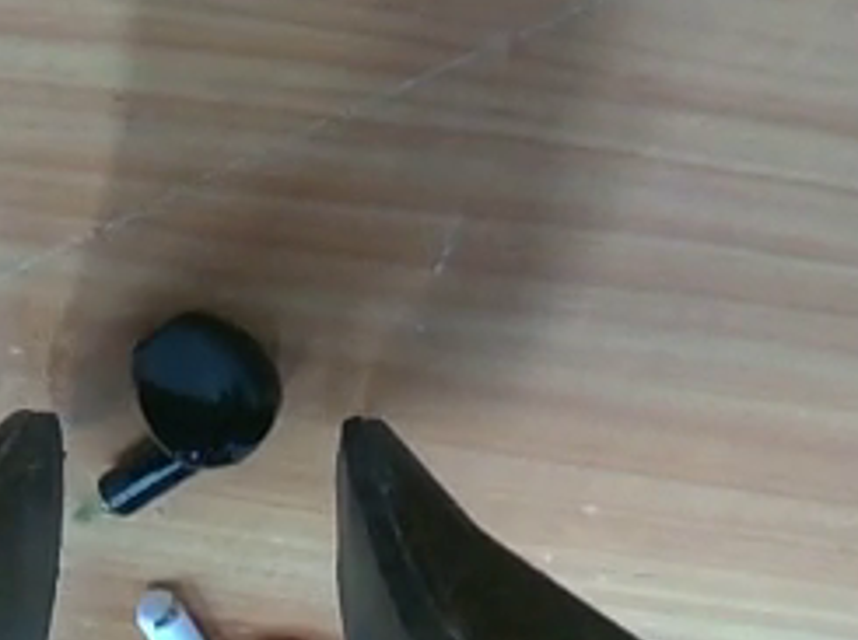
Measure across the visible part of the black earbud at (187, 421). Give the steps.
Real size ≈ 1.4 cm
Edges: (140, 409), (262, 441)
Size in pixels = √((262 - 140)² + (441 - 409)²) = 126 px
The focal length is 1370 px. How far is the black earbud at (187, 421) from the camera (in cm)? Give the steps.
Depth = focal length × real size / size in pixels = 1370 × 1.4 / 126 = 15.2 cm
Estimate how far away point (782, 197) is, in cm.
13.4
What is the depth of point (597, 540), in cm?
17.3
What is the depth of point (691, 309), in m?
0.145
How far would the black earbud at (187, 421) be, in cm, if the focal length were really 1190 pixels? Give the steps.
Depth = focal length × real size / size in pixels = 1190 × 1.4 / 126 = 13.2 cm
